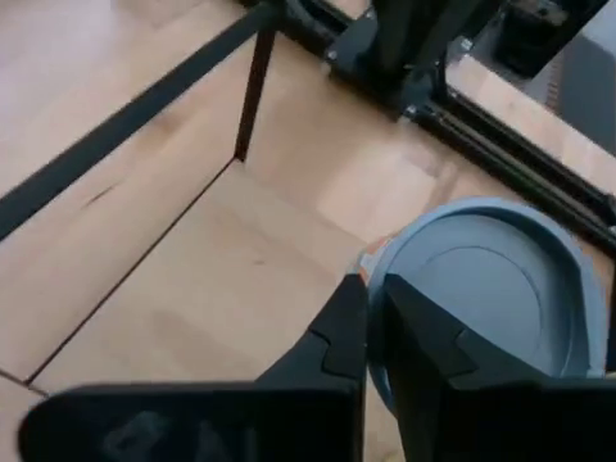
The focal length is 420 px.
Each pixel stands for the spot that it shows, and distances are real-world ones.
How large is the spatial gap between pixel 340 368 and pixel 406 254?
5.4 cm

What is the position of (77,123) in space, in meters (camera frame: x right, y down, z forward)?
(-0.192, -0.090, 0.360)

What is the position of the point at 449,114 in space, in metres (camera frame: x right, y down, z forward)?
(0.171, -0.139, 0.489)

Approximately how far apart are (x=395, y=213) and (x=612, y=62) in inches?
127.01

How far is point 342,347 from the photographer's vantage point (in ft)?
0.221

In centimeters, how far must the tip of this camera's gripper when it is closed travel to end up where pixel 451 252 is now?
2.4

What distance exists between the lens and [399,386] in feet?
0.274

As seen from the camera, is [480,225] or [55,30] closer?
[480,225]

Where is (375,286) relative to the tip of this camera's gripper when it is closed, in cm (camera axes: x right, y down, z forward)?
(-0.1, -0.5, -0.7)

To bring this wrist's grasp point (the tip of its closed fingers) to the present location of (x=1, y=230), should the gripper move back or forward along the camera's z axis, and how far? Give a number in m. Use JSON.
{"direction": "forward", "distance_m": 0.028}

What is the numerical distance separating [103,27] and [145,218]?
0.702 feet

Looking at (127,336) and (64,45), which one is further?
(64,45)

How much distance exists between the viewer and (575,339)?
104mm

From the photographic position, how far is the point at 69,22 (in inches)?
15.97

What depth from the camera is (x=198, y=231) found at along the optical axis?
29.9cm

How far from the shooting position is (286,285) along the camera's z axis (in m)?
0.299

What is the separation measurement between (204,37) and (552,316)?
44.6 cm

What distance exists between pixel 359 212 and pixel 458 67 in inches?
12.08

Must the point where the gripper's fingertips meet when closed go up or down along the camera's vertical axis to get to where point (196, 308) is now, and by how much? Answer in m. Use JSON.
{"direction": "down", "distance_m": 0.032}

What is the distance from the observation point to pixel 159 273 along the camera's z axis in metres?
0.278

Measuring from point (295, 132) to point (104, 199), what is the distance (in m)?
0.188

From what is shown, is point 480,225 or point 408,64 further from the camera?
point 408,64

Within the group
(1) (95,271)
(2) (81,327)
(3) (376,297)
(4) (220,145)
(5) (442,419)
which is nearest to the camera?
(5) (442,419)

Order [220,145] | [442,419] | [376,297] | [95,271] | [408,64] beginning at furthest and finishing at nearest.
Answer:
[408,64] > [220,145] > [95,271] > [376,297] > [442,419]

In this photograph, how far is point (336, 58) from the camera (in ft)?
1.514

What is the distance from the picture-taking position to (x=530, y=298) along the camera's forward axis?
0.109m

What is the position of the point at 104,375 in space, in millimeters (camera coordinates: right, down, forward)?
(-114, 82, 242)
